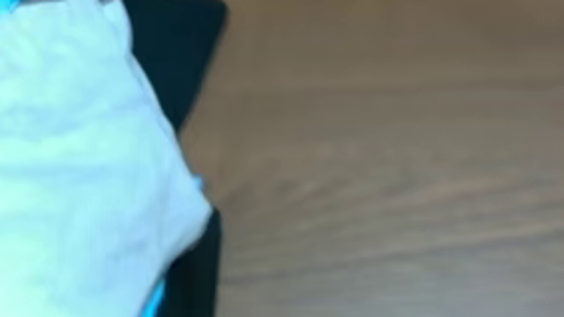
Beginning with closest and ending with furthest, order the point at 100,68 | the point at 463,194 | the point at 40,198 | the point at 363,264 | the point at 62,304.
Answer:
the point at 62,304, the point at 40,198, the point at 363,264, the point at 463,194, the point at 100,68

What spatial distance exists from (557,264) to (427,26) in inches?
8.77

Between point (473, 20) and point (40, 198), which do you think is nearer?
point (40, 198)

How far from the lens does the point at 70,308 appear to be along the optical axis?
37.2 centimetres

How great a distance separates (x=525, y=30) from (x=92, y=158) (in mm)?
367

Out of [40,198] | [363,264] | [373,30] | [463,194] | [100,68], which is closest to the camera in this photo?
[40,198]

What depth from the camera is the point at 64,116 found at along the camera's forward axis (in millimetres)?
461

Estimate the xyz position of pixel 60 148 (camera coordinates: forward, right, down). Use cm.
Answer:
(43.8, -15.5, -0.7)

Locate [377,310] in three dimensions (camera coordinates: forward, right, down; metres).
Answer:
(0.417, 0.056, 0.092)

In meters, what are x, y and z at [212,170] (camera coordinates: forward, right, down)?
(0.476, -0.052, 0.009)

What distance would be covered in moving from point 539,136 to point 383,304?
0.18 metres

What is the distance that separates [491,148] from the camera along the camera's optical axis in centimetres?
49.2

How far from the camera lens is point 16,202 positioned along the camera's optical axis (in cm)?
40.5

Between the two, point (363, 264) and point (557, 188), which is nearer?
point (363, 264)

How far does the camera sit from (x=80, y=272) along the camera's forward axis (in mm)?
384

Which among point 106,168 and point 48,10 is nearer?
point 106,168

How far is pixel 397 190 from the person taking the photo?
46.9 centimetres

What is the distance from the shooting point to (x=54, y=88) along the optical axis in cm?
48.2

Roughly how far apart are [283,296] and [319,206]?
7.1 cm

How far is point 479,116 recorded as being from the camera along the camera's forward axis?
0.51 metres

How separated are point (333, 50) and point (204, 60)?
0.11m

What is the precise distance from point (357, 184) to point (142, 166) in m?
0.15

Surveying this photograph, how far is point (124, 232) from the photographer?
0.40 m
